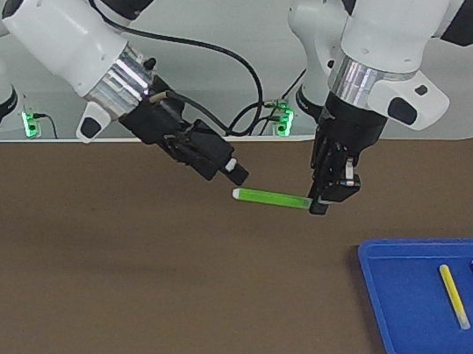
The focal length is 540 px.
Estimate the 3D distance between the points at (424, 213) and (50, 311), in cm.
79.2
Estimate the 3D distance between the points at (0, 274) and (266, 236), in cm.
53.0
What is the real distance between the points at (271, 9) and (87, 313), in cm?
120.2
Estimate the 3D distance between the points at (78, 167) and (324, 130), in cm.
66.7
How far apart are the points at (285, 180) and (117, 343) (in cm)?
52.3
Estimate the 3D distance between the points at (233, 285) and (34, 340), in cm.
38.0
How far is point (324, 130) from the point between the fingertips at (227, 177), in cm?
14.3
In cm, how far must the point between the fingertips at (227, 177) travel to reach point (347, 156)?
16.0
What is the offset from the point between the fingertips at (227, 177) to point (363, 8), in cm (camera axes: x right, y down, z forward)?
11.6, -14.9, -18.3
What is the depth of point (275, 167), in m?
1.204
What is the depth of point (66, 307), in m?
0.989
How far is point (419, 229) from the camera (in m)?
1.103
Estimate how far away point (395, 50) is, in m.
0.550
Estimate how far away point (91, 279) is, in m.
1.028
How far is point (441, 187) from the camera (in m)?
1.176
